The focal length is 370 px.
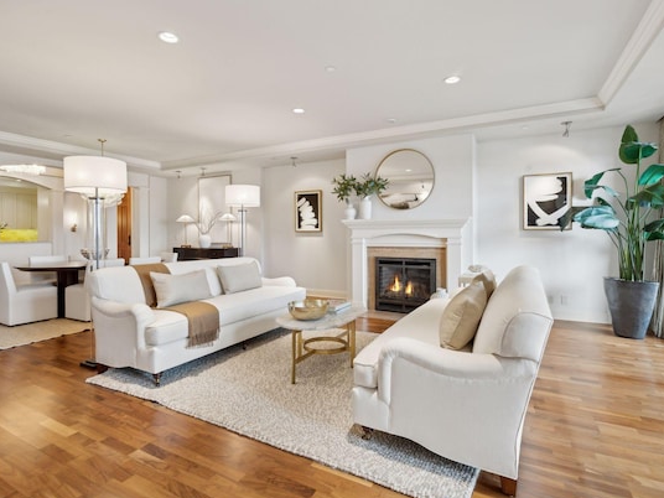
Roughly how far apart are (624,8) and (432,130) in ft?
7.88

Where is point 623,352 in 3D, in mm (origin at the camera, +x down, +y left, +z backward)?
(981, -2774, -3488)

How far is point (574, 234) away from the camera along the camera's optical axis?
4630 millimetres

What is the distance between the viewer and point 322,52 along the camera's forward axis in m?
2.91

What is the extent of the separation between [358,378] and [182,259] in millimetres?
6109

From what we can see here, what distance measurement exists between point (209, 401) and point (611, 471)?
2.28 metres

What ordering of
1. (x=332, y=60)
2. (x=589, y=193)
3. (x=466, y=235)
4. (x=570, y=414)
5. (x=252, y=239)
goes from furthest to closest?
(x=252, y=239) → (x=466, y=235) → (x=589, y=193) → (x=332, y=60) → (x=570, y=414)

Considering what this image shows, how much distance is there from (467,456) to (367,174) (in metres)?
4.21

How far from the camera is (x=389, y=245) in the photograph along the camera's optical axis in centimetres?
522

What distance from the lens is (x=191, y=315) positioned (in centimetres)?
304

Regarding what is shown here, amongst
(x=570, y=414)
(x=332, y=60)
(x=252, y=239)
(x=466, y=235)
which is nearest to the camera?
(x=570, y=414)

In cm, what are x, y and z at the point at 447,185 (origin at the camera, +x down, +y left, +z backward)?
(-86, -155, -490)

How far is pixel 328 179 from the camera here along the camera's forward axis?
6392 millimetres

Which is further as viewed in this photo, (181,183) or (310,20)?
(181,183)

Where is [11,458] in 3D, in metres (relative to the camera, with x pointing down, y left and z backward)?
(1.07, 1.63, -1.89)

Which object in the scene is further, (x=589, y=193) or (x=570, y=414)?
(x=589, y=193)

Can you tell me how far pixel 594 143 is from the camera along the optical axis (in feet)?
14.8

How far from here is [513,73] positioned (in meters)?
3.27

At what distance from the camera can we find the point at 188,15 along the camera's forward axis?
242cm

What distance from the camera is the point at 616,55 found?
2940 millimetres

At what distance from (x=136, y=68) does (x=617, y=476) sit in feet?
14.0

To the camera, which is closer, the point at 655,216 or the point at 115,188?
the point at 115,188

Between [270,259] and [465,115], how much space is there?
424cm
